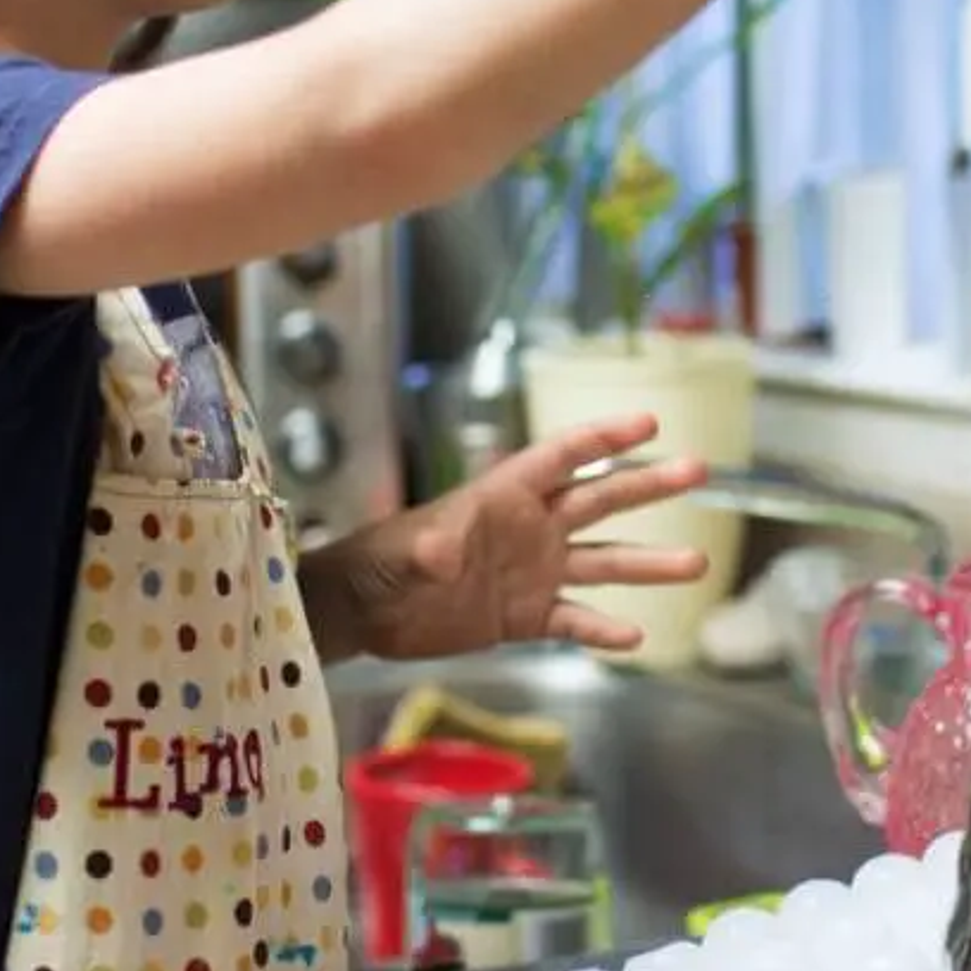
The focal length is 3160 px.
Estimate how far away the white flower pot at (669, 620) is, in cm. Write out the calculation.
Endpoints: (644, 330), (644, 668)
True size: about 23.4 cm
Apparent size = 668 - 330 = 338 px
Depth = focal length * true size / apparent size = 3160 * 23.4 / 338 = 218.8 cm
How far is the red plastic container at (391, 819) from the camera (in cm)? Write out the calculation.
Endpoints: (520, 754), (366, 961)
True size: about 15.8 cm
Apparent size = sqrt((520 - 366)^2 + (961 - 754)^2) = 258 px
Depth = focal length * true size / apparent size = 3160 * 15.8 / 258 = 193.5 cm
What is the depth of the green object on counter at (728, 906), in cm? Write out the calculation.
Endpoints: (683, 931), (784, 892)
True size: about 4.5 cm
Apparent size = sqrt((784 - 683)^2 + (931 - 892)^2) = 108 px
Depth = focal length * true size / apparent size = 3160 * 4.5 / 108 = 131.7 cm
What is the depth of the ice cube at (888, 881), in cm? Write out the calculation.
Endpoints: (853, 881), (924, 881)
True size: about 2.5 cm
Apparent size = 924 - 853 = 71 px
Depth = focal length * true size / apparent size = 3160 * 2.5 / 71 = 111.3 cm
